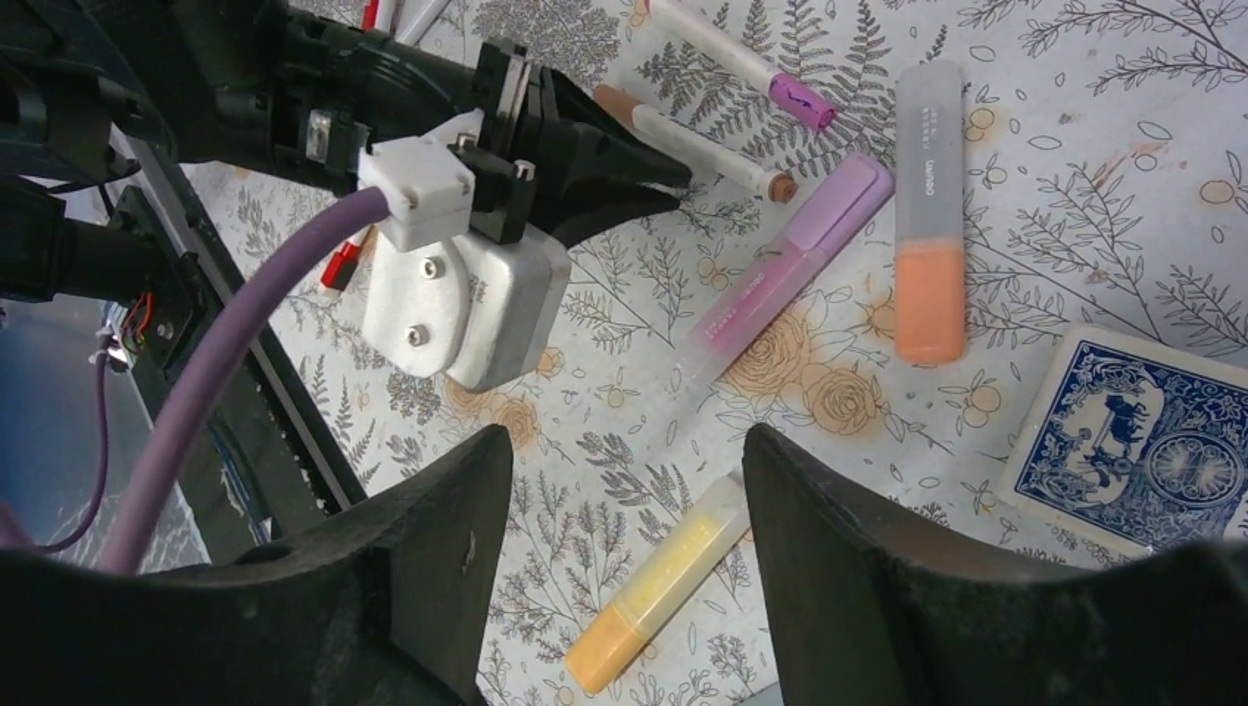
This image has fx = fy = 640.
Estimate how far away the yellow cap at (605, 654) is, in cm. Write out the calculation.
Real size: about 2.3 cm
Endpoints: (584, 633), (621, 670)
Size in the image = sqrt((621 - 584)^2 + (670 - 633)^2) = 52 px
Distance = focal length * real size / size in the image = 640 * 2.3 / 52 = 28.3 cm
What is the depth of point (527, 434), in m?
0.341
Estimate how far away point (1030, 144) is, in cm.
23.7
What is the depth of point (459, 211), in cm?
13.8
